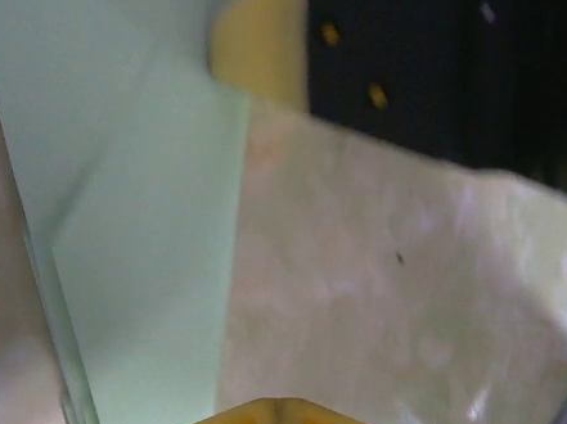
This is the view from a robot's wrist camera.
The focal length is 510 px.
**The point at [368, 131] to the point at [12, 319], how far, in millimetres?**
~89 mm

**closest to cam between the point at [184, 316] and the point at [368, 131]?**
the point at [368, 131]

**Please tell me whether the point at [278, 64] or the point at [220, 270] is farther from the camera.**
the point at [220, 270]

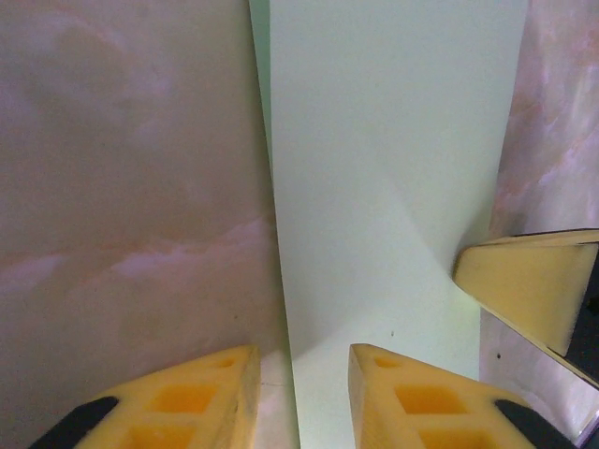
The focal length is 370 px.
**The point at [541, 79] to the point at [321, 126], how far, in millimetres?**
~117 mm

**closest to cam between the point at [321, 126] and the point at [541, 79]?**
the point at [321, 126]

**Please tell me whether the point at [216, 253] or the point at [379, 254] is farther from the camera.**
the point at [379, 254]

